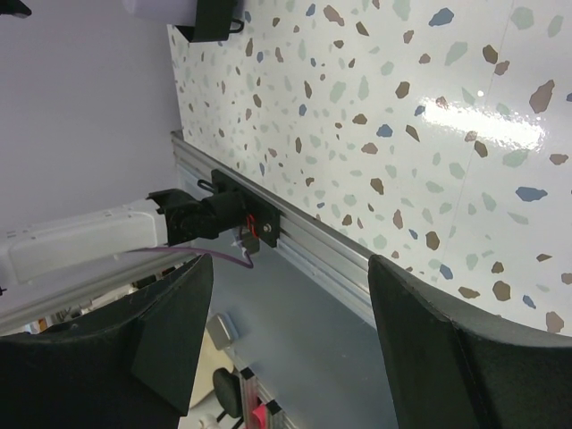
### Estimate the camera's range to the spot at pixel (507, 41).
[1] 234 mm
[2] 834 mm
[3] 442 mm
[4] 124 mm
1

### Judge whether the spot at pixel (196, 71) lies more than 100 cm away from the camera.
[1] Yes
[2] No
2

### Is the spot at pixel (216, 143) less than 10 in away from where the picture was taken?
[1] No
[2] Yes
1

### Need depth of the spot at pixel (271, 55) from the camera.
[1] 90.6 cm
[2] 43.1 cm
2

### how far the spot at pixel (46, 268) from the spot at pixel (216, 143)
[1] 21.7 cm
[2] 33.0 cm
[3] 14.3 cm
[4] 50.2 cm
2

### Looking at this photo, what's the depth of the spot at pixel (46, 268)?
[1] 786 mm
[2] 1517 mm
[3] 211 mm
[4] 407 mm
4

